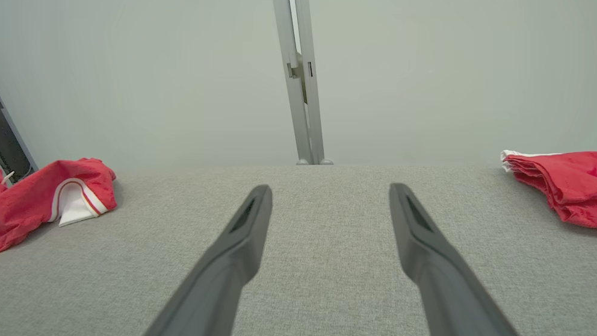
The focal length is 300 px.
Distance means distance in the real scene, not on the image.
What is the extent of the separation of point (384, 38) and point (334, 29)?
0.118 m

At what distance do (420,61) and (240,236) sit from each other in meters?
0.715

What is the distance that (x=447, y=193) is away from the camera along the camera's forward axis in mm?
372

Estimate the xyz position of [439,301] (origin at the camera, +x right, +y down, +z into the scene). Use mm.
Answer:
(33, 31, 66)

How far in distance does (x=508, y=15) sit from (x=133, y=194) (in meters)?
0.808

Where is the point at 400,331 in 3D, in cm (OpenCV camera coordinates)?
(7.7, 12.4, 21.8)

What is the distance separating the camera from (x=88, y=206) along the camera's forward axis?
0.434m

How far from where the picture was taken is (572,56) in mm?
595

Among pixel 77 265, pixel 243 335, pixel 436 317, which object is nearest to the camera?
pixel 436 317

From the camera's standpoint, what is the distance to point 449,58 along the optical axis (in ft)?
2.157

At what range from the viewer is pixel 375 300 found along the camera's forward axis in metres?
0.244

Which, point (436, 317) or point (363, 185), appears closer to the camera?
point (436, 317)

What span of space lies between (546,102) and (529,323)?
0.660 metres

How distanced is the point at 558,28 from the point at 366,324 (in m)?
0.745

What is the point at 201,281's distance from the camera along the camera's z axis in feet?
0.233

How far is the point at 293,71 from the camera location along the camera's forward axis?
761mm

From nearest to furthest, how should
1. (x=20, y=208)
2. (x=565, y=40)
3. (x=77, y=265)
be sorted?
1. (x=77, y=265)
2. (x=20, y=208)
3. (x=565, y=40)

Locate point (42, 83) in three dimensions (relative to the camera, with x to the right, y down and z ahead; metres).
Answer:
(-0.795, -0.263, 0.949)

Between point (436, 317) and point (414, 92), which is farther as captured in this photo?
point (414, 92)

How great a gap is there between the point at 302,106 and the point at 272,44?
169 millimetres

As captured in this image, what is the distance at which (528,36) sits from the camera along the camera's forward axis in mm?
600

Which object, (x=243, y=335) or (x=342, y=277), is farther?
(x=342, y=277)

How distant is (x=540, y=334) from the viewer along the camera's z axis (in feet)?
0.643
